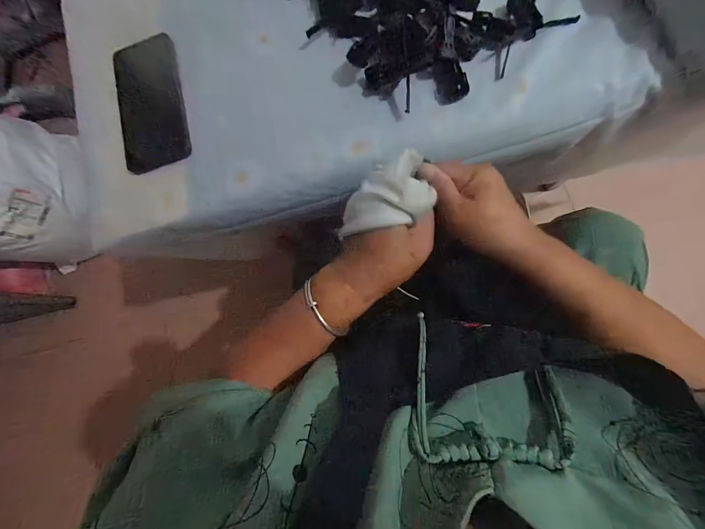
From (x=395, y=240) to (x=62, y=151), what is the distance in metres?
0.975

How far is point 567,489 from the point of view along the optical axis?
0.524 feet

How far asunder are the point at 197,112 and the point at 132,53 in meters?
0.115

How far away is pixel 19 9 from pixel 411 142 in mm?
1453

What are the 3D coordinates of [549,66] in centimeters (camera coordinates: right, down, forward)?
(19.8, -19.9, 31.3)

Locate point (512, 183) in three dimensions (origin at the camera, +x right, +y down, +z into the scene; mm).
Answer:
(176, -89, 342)

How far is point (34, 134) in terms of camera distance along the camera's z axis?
0.747 m

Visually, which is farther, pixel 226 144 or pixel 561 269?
pixel 226 144

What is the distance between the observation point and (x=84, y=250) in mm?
920

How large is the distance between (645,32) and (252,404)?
0.489 meters

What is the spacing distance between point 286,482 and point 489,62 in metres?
0.402

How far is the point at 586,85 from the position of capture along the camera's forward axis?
305mm

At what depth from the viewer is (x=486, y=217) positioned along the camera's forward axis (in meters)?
0.251

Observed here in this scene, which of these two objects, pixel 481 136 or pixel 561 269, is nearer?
pixel 561 269

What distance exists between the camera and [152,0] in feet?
1.297

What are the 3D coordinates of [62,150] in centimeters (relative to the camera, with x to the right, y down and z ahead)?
(-73.4, -28.9, 78.7)

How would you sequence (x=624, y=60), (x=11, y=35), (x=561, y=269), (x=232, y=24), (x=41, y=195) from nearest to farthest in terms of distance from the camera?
(x=561, y=269) < (x=624, y=60) < (x=232, y=24) < (x=41, y=195) < (x=11, y=35)

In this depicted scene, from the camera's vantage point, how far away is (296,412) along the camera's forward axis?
0.677ft

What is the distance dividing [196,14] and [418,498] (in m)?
0.522

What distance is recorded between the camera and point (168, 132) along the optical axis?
1.184ft

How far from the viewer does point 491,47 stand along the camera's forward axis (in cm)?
32.1

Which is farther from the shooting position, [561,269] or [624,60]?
[624,60]

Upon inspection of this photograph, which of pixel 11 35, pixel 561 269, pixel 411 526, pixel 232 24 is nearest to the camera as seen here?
pixel 411 526
